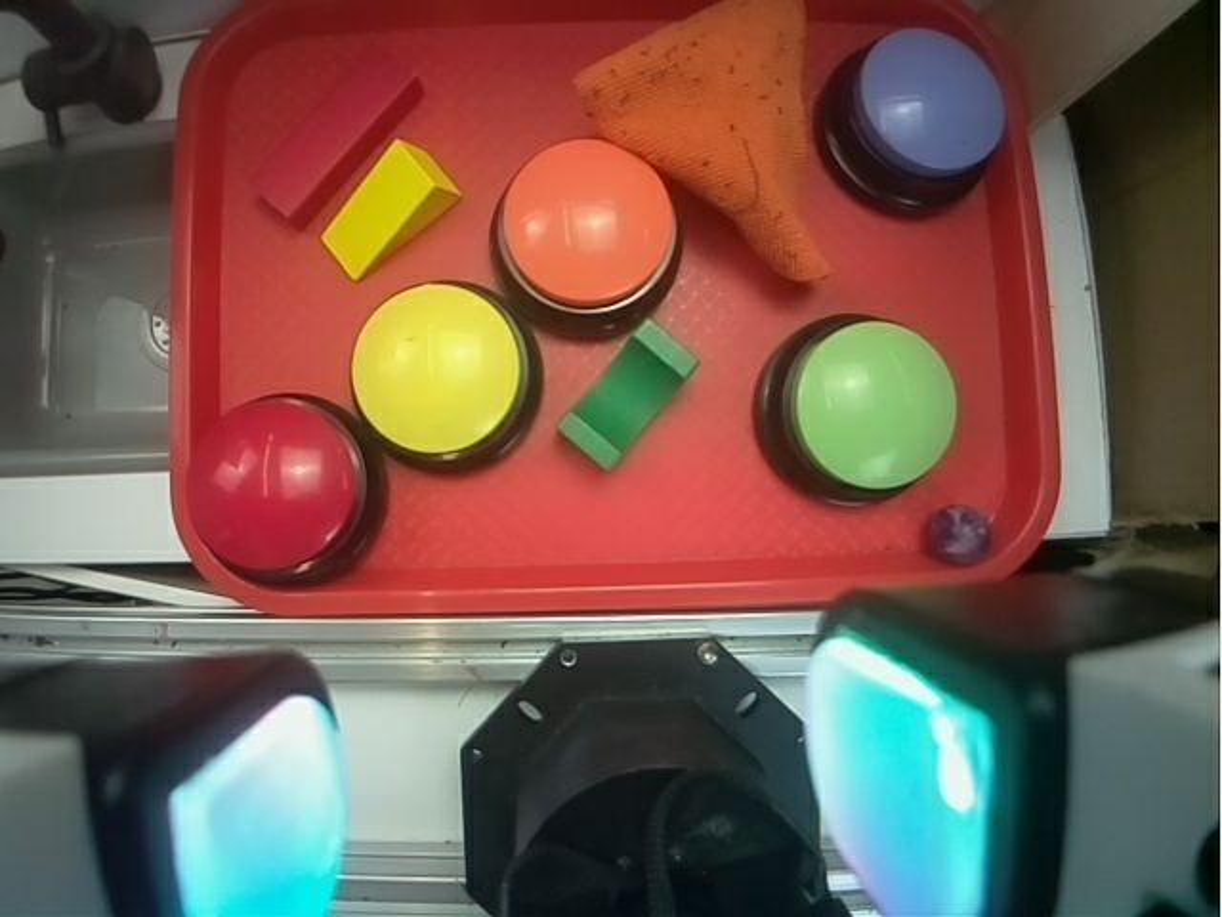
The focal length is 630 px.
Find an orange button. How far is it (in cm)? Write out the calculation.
Location: (585, 224)
Edges: (521, 271), (654, 172)
Apparent size = √((654 − 521)² + (271 − 172)²) = 166 px
Real size ≈ 7.0 cm
Distance = focal length × real size / apparent size = 630 × 7.0 / 166 = 26.6 cm
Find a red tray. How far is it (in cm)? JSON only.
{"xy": [228, 249], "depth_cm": 29.4}
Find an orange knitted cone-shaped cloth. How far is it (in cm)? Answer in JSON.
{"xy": [736, 117], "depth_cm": 24.4}
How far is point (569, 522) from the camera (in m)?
0.292
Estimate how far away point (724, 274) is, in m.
0.297
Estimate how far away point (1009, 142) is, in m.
0.288
